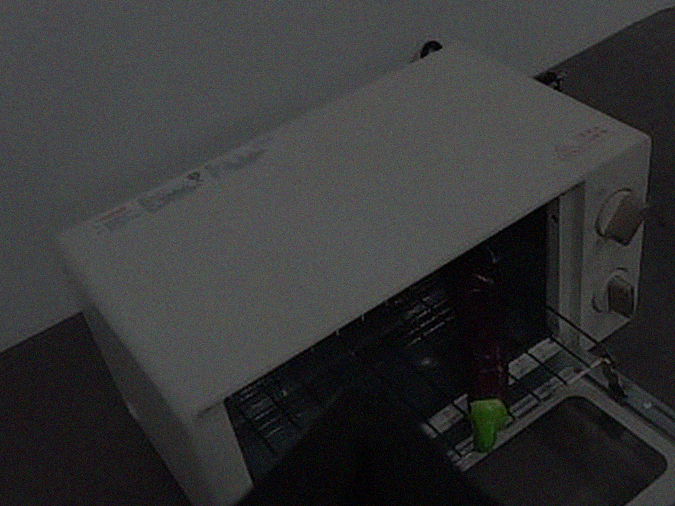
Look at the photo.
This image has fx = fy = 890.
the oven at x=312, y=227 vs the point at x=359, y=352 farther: the point at x=359, y=352
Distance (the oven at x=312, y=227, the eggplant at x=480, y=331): 14 cm
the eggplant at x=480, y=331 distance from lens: 61 cm
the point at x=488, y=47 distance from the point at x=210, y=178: 49 cm
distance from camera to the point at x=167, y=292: 55 cm
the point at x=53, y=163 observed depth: 78 cm
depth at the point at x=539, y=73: 108 cm
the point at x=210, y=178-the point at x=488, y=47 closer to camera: the point at x=210, y=178
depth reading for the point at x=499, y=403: 58 cm
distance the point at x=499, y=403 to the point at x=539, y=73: 61 cm
